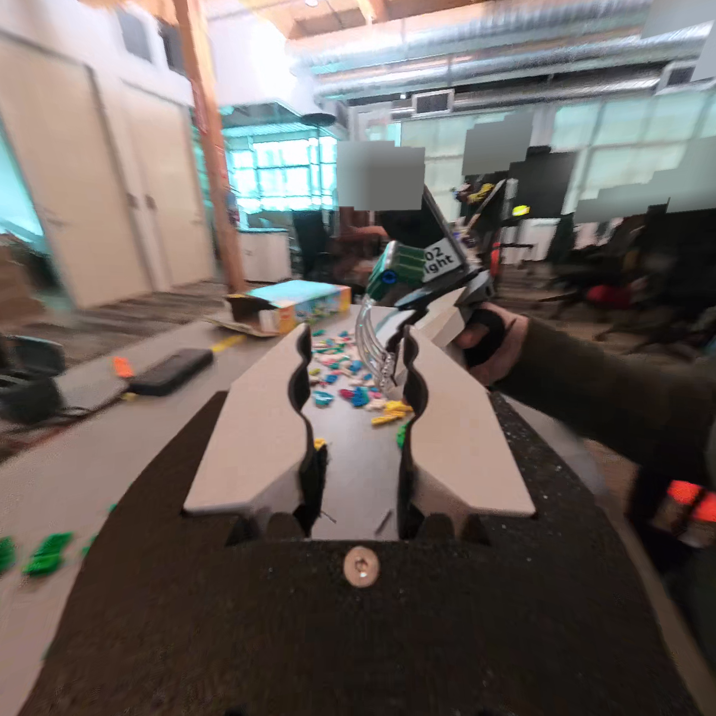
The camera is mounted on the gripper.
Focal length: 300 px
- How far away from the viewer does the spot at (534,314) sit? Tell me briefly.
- About 314.2 cm.
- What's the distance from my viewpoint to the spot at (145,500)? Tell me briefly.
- That's 6.3 cm.
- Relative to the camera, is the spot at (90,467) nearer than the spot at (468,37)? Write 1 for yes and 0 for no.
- 1
